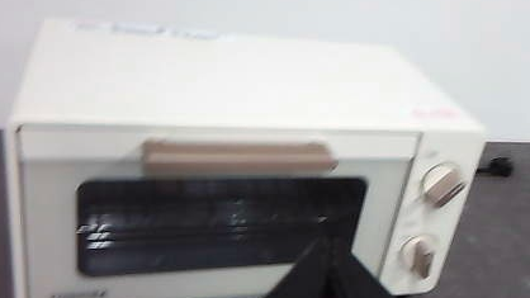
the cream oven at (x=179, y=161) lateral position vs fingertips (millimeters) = 99 left
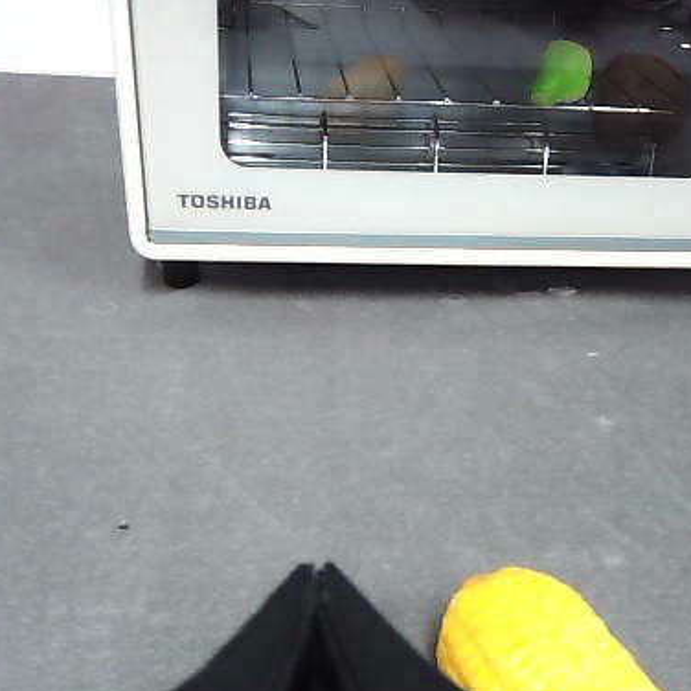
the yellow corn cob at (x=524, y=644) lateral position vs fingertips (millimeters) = 51 right
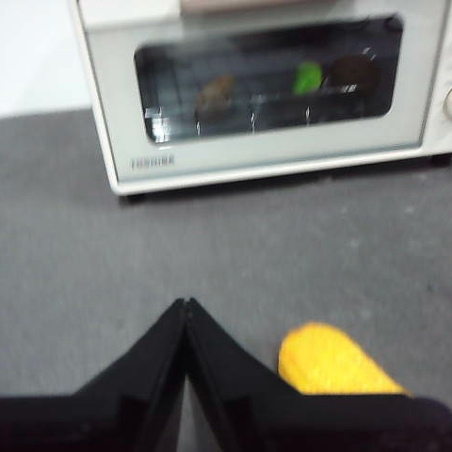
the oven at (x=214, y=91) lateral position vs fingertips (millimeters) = 24 right
